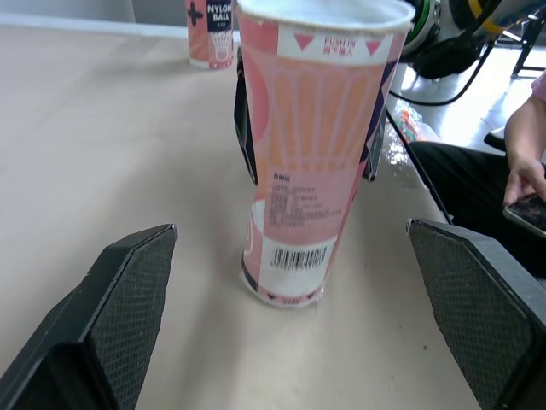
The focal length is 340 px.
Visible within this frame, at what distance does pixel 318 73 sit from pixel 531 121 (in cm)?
89.9

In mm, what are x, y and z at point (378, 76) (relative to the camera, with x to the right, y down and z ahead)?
(36, -45, 115)

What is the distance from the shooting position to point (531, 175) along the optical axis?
2.374 feet

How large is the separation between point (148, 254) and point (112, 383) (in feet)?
0.10

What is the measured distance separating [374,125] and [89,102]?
385 millimetres

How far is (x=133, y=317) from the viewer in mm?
71

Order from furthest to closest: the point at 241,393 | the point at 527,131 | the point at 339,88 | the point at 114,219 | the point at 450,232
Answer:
1. the point at 527,131
2. the point at 114,219
3. the point at 241,393
4. the point at 339,88
5. the point at 450,232

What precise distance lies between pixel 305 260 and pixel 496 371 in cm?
10.4

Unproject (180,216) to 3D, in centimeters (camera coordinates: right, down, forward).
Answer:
(-6.9, 0.8, 24.8)

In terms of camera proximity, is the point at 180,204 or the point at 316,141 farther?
the point at 180,204

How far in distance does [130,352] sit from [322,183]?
93 millimetres

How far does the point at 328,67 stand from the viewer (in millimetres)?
111

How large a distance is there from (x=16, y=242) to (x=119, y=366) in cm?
21.4

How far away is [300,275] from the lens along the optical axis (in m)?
0.17

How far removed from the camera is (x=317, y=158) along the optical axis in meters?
0.13

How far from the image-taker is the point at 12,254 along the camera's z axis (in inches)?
8.47

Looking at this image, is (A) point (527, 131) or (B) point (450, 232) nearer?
(B) point (450, 232)

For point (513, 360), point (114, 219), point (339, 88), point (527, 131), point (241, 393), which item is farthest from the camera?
point (527, 131)

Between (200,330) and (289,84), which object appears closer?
(289,84)

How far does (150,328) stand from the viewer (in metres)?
0.08

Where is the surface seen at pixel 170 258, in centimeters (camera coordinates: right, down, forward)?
(-3.0, 1.5, 9.9)

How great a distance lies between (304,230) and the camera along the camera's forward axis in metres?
0.15

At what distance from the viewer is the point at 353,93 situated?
0.12 m
